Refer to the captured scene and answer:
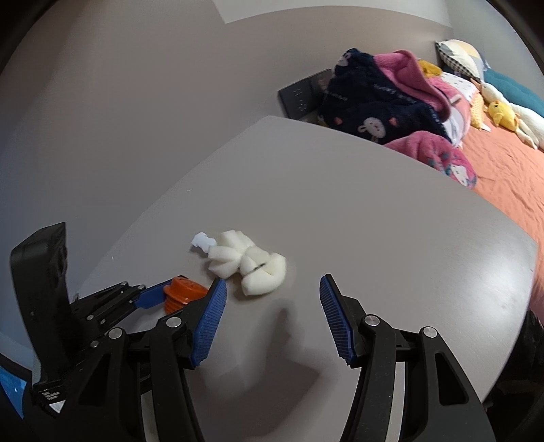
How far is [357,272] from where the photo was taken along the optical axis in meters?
0.15

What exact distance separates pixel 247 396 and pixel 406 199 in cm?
22.4

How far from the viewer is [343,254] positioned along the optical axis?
6.60 inches

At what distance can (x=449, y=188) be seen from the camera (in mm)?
156

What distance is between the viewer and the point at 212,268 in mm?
187

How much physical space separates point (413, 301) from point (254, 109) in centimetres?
40.0

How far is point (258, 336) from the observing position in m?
0.15

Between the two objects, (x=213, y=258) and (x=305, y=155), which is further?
(x=305, y=155)

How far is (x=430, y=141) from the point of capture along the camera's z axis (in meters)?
0.23

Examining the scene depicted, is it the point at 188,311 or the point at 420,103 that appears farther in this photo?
the point at 420,103

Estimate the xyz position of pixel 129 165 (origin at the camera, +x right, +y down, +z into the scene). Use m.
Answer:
(-0.241, -0.107, 0.281)

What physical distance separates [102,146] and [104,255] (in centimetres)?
21.9

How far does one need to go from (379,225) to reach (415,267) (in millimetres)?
51

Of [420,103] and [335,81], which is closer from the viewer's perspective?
[420,103]

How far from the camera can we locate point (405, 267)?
0.14 m

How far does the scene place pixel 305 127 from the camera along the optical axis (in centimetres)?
31.1

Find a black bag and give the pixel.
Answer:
(530, 357)

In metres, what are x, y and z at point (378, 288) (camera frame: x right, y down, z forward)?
(0.082, 0.046, 0.140)
